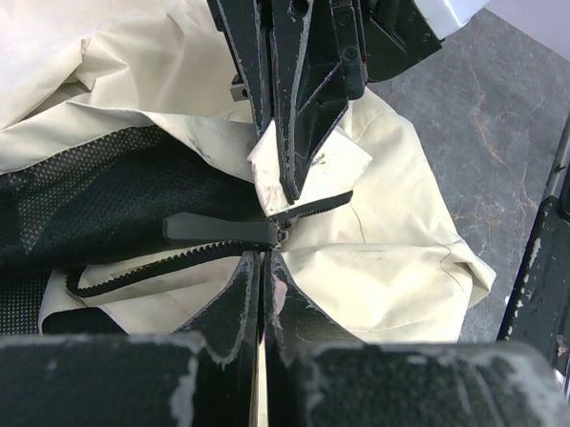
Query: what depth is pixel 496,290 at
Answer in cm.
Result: 39.9 cm.
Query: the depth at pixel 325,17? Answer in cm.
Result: That's 19.7 cm.
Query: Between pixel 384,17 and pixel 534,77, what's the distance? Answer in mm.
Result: Estimated: 483 mm.
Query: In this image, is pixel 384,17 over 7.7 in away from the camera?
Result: Yes
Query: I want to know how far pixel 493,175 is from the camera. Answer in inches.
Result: 19.1 in, roughly.
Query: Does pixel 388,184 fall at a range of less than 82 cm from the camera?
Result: Yes
